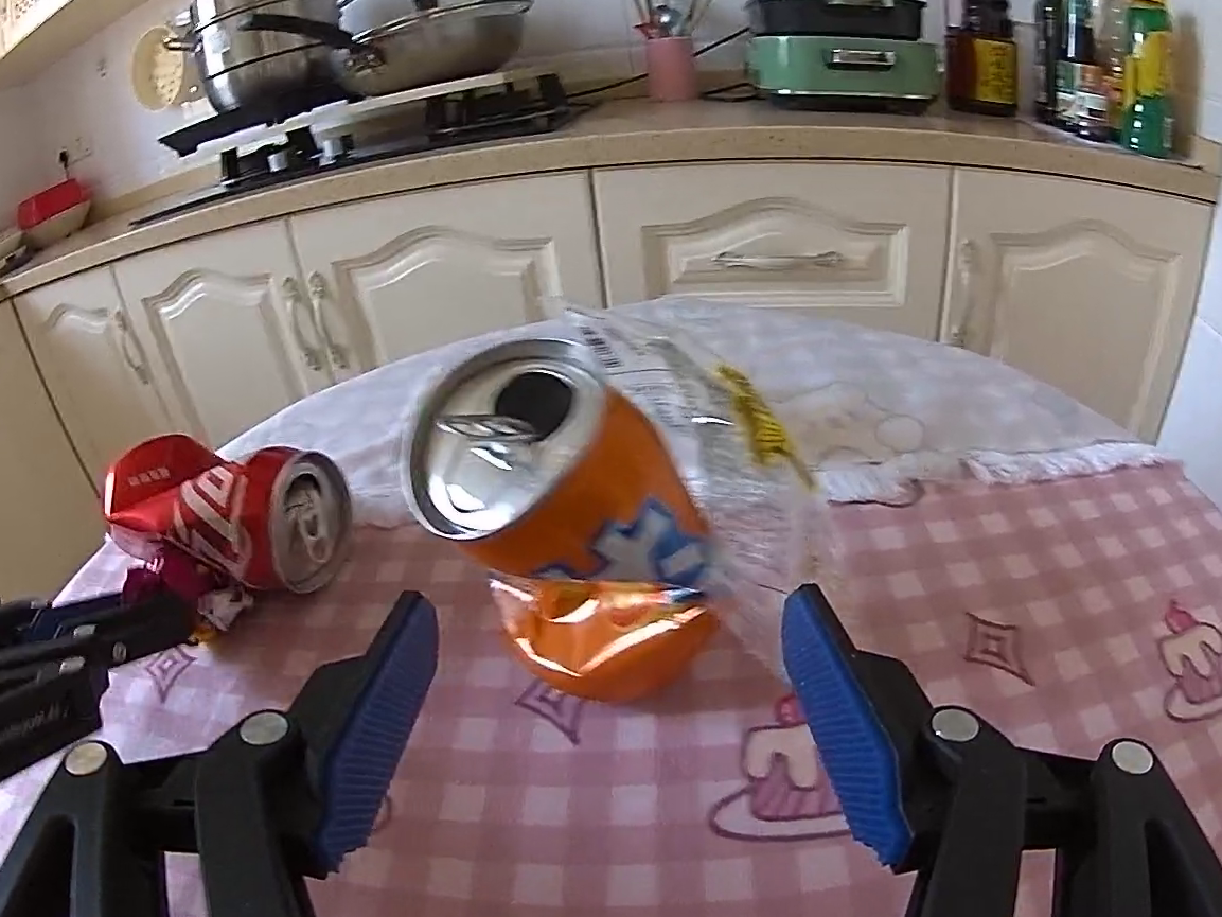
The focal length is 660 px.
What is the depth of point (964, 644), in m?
0.19
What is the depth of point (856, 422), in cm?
29.5
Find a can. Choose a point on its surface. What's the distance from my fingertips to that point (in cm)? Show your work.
Where the fingertips would meet: at (614, 613), depth ~ 12.9 cm
Can: at (531, 463), depth ~ 14.3 cm
Forward = object depth - fingertip depth = 14.3 - 12.9 = 1.4 cm
Right of the fingertips ~ -1.8 cm
Down from the fingertips ~ -3.0 cm
Straight-line distance = sqrt(forward**2 + right**2 + down**2) = sqrt(1.4**2 + (-1.8)**2 + (-3.0)**2) = 3.8 cm
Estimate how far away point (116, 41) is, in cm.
112.4
